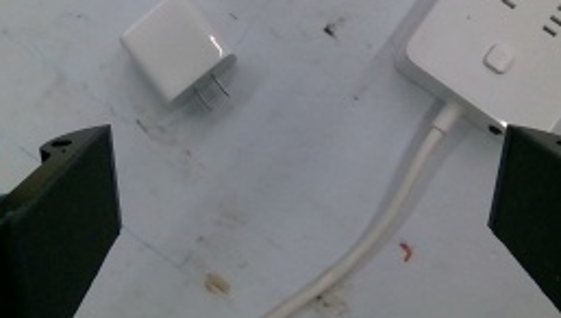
Depth-wise, the spot at (216, 16) exceeds the spot at (27, 303) by 8.3 inches.
The charger seen at (179, 49) and the spot at (27, 303) are 8.0 inches apart.
From the lens, the spot at (479, 109) is about 9.7 inches away.
The distance between the lens and the spot at (353, 268) is 10.9 inches.
The camera sees the charger seen at (179, 49) at a depth of 10.1 inches.
